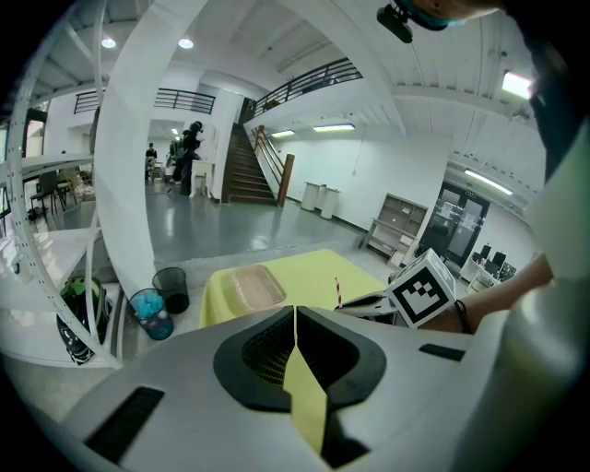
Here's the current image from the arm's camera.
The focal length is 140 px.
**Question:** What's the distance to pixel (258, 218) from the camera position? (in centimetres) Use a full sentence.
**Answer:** Looking through the camera, pixel (258, 218) is about 233 centimetres away.

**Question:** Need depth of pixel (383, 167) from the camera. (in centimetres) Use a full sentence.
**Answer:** Pixel (383, 167) sits 263 centimetres from the camera.

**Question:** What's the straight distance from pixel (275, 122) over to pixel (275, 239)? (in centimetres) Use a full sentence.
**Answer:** Pixel (275, 122) and pixel (275, 239) are 436 centimetres apart.

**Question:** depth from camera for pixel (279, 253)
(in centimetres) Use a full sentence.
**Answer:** The camera is separated from pixel (279, 253) by 156 centimetres.

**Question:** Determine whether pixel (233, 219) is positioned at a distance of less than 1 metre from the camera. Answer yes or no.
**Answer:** no

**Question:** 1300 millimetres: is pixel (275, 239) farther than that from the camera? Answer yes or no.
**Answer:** yes

